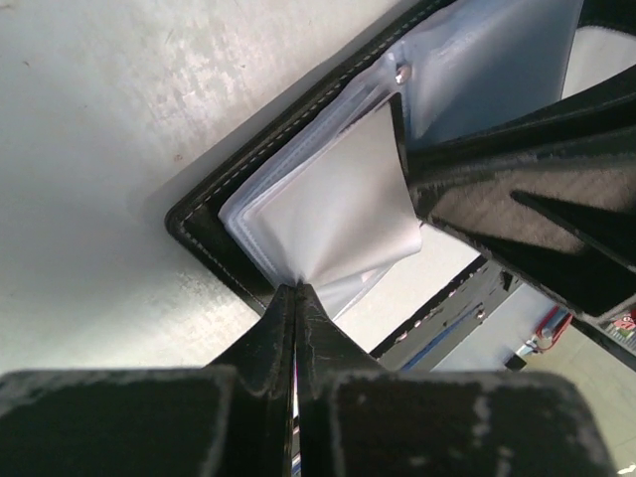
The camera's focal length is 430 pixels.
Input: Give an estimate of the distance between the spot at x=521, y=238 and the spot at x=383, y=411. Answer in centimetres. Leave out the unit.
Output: 13.5
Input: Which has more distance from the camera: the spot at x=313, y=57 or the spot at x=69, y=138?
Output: spot at x=313, y=57
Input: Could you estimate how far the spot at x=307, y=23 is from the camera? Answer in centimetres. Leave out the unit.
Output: 10.1
